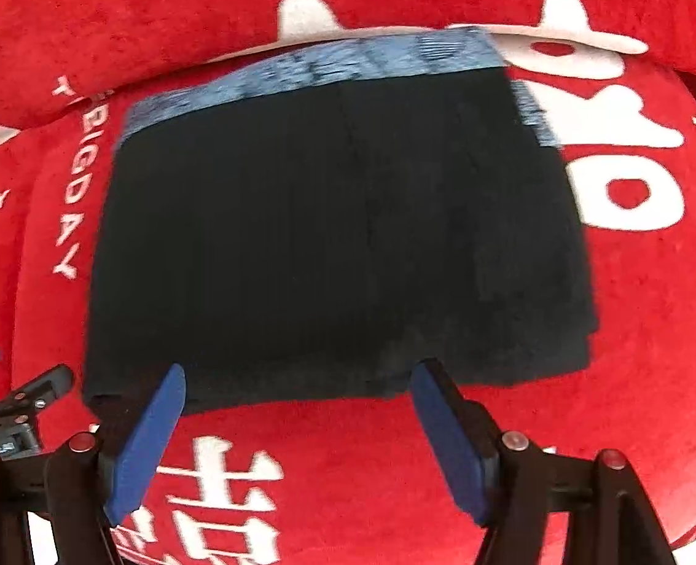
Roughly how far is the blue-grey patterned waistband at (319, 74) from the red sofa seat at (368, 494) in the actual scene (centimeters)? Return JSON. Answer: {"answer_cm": 25.1}
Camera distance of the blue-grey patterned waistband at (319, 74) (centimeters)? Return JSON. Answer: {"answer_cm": 18.6}
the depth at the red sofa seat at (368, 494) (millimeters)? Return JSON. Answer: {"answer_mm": 213}
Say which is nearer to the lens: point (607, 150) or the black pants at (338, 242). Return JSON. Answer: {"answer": "black pants at (338, 242)"}
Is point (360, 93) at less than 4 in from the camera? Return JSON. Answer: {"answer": false}
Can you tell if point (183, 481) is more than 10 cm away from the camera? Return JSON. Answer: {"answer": true}
